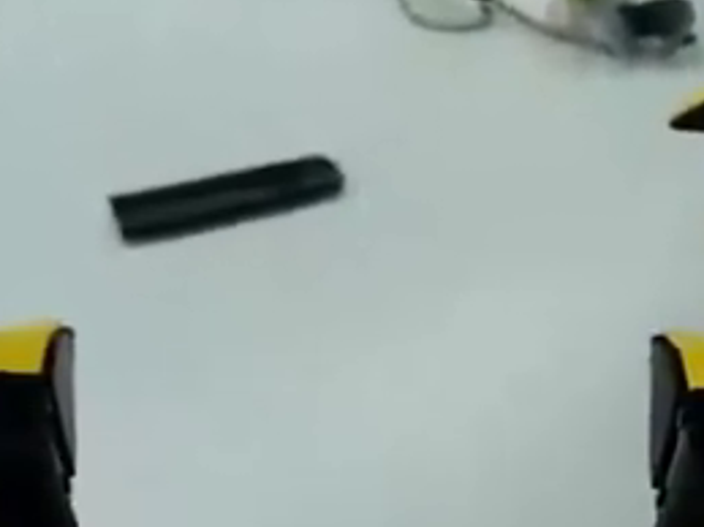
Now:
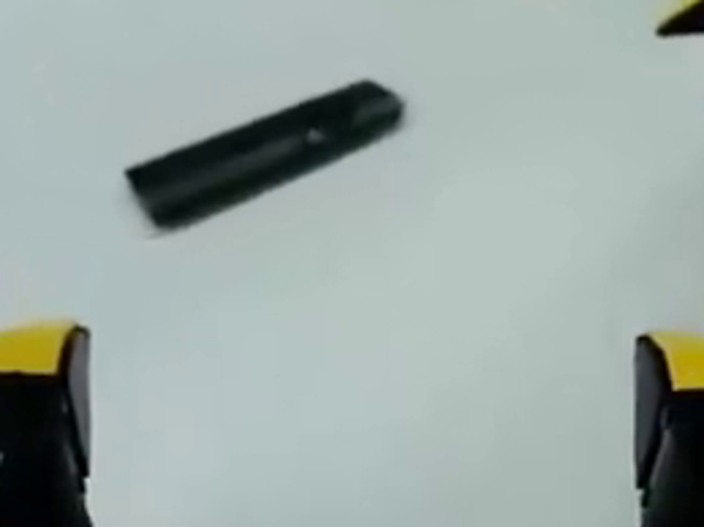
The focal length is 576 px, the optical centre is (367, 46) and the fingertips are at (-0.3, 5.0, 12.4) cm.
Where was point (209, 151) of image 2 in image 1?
[186, 190]
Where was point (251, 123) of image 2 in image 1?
[225, 174]
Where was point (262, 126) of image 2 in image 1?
[233, 177]
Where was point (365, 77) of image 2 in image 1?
[321, 152]
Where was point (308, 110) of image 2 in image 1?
[272, 171]
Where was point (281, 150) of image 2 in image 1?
[246, 197]
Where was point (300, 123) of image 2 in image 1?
[264, 179]
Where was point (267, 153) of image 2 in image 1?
[234, 197]
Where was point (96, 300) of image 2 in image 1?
[84, 309]
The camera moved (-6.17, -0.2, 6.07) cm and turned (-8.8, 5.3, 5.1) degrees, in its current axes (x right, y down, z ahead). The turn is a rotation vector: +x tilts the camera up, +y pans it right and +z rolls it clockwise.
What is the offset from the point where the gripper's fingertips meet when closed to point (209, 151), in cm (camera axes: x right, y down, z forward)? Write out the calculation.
Same point in image 1: (186, 190)
Lens distortion: too large to triangulate
Estimated depth ≈ 26.6 cm
Right of the camera ≈ -7.6 cm
Down from the camera ≈ 5.1 cm
Offset = (right, down, depth) − fingertips = (-7.6, 5.1, 26.6) − (-0.3, 5.0, 12.4) = (-7.3, 0.1, 14.2) cm
Between the fingers? no
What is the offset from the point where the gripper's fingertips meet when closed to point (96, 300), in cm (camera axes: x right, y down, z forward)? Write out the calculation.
Same point in image 1: (84, 309)
Lens distortion: too large to triangulate
Estimated depth ≈ 19.1 cm
Right of the camera ≈ -10.6 cm
Down from the camera ≈ 9.9 cm
Offset = (right, down, depth) − fingertips = (-10.6, 9.9, 19.1) − (-0.3, 5.0, 12.4) = (-10.3, 4.9, 6.7) cm
Between the fingers? no
